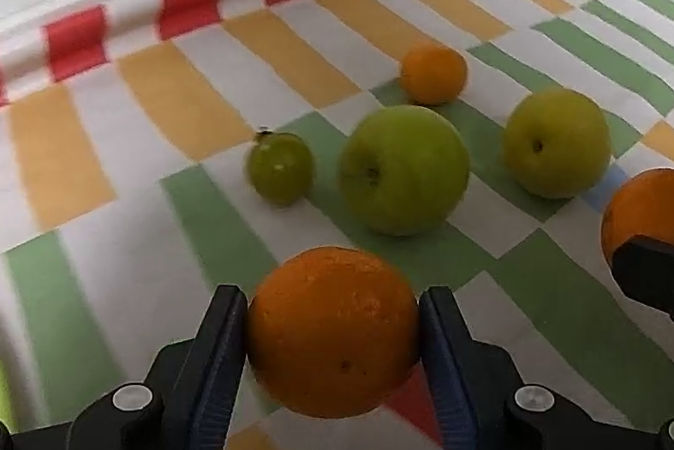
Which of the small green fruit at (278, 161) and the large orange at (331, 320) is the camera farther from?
small green fruit
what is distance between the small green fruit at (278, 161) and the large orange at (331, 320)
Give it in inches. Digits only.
4.4
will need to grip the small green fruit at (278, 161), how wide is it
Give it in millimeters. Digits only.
27
